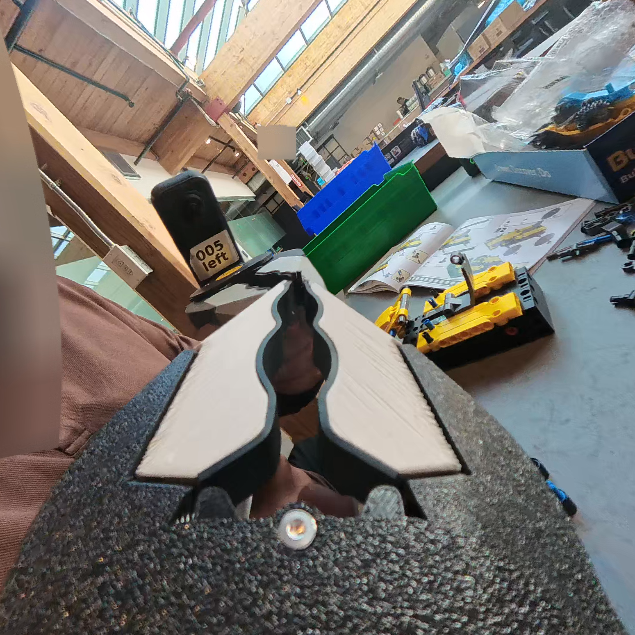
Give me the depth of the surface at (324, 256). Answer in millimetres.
653 mm

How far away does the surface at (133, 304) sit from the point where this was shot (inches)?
125 in

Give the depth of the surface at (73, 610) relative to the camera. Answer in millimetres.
41 mm

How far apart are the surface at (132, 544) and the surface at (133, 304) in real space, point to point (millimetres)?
3612 mm

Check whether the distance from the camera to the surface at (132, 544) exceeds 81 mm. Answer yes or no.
no

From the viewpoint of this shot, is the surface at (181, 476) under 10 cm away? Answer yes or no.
yes

